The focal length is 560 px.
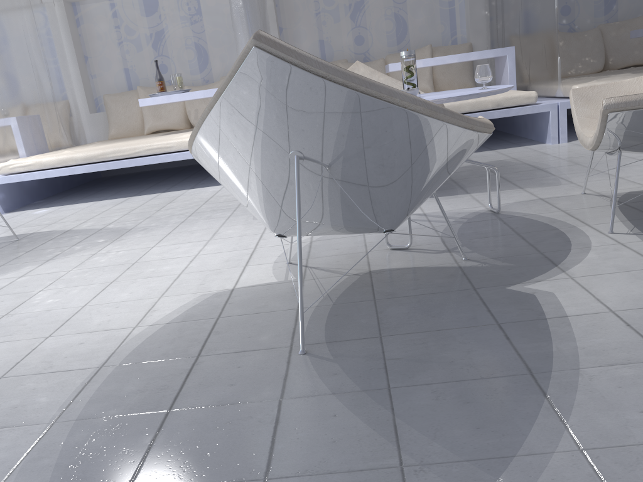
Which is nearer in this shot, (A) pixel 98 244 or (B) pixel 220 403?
(B) pixel 220 403

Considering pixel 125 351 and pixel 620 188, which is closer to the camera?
pixel 125 351

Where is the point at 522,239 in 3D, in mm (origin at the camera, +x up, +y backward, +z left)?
(6, -2018, -727)

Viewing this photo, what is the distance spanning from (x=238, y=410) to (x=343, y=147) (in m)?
0.65

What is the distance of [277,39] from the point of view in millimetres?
1216

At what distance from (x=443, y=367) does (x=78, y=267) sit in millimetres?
1861

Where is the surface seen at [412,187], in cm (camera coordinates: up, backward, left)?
(14, -146, -24)

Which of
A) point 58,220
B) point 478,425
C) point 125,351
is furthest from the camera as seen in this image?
point 58,220

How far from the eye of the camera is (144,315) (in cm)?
178

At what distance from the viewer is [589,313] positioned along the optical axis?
4.50 ft

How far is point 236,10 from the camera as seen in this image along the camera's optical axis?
403cm

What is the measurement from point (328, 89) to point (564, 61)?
17.2 feet

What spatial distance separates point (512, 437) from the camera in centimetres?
96

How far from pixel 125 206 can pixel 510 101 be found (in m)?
2.89

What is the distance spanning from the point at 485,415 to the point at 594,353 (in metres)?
0.33

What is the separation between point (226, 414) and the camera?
3.77 ft

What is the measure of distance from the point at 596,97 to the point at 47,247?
2.82 meters

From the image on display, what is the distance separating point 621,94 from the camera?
2421 mm

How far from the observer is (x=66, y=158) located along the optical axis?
429 centimetres

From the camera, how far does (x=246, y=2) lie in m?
4.29

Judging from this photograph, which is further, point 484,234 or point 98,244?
point 98,244

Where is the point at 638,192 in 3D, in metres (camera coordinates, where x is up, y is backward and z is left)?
(0.21, -2.44, -1.39)

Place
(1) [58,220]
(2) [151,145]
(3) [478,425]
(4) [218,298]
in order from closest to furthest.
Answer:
(3) [478,425] < (4) [218,298] < (1) [58,220] < (2) [151,145]
